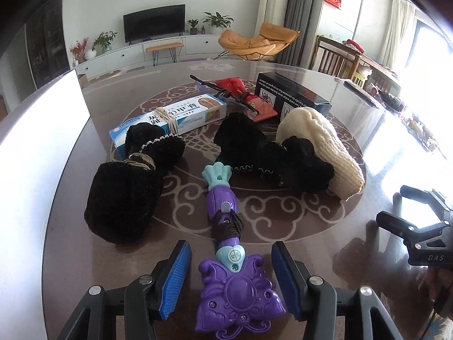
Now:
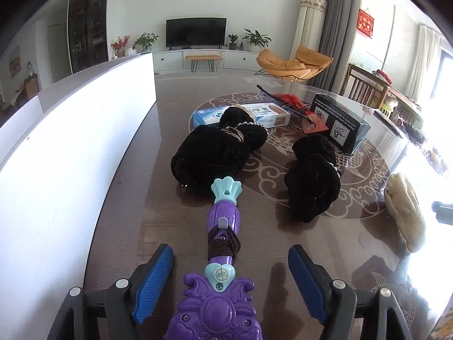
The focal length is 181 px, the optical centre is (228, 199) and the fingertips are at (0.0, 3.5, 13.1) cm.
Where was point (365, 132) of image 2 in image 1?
[325, 112]
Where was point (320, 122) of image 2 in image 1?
[265, 107]
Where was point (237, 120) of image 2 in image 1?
[140, 141]
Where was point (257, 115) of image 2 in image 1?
[179, 118]
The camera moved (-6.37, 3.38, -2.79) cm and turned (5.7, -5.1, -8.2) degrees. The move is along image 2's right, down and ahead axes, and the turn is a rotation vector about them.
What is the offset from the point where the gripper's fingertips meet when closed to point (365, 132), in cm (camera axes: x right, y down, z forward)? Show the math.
Same point in image 1: (325, 112)
Lens distortion: too large to triangulate
Depth: about 20.2 cm
Right of the camera: about 20.7 cm
Down from the camera: about -10.1 cm
Offset = (right, down, depth) - fingertips = (20.7, -10.1, 20.2) - (0.0, 3.5, 13.1) = (20.7, -13.6, 7.1) cm
Is that point where the fingertips would close? no
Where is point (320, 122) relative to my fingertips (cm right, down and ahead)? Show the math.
Same point in image 1: (265, 107)
Lens distortion: too large to triangulate
Depth: about 24.3 cm
Right of the camera: about 14.6 cm
Down from the camera: about -12.3 cm
Offset = (right, down, depth) - fingertips = (14.6, -12.3, 24.3) - (0.0, 3.5, 13.1) = (14.6, -15.8, 11.2) cm
Is that point where the fingertips would close? no
